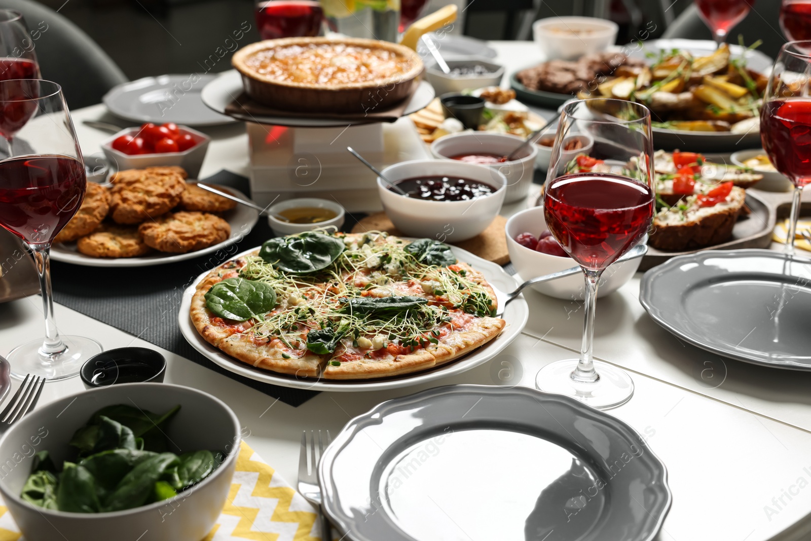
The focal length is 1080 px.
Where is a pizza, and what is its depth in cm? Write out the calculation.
Location: (345, 307)
Opposite edges: (192, 307), (496, 304)
Span in the image = sqrt((496 - 192)^2 + (307 - 304)^2) = 304 px
Real span ≈ 27.7 cm
Distance = focal length * real span / span in the image = 1080 * 27.7 / 304 = 98.4 cm
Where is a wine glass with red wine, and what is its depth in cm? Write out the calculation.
Location: (598, 224)
Opposite edges: (586, 402), (608, 101)
Span in the image = sqrt((608 - 586)^2 + (402 - 101)^2) = 302 px
Real span ≈ 25.2 cm
Distance = focal length * real span / span in the image = 1080 * 25.2 / 302 = 90.1 cm
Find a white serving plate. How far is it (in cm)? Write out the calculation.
Location: (377, 385)
Opposite edges: (194, 348), (525, 324)
Span in the image = sqrt((525 - 194)^2 + (348 - 324)^2) = 332 px
Real span ≈ 29.0 cm
Distance = focal length * real span / span in the image = 1080 * 29.0 / 332 = 94.3 cm
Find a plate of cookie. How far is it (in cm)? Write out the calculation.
Location: (150, 220)
Opposite edges: (59, 232), (255, 211)
Span in the image = sqrt((255 - 59)^2 + (232 - 211)^2) = 197 px
Real span ≈ 21.1 cm
Distance = focal length * real span / span in the image = 1080 * 21.1 / 197 = 115.7 cm
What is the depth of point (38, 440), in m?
0.788
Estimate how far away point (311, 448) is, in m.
0.868
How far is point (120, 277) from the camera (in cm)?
113.6
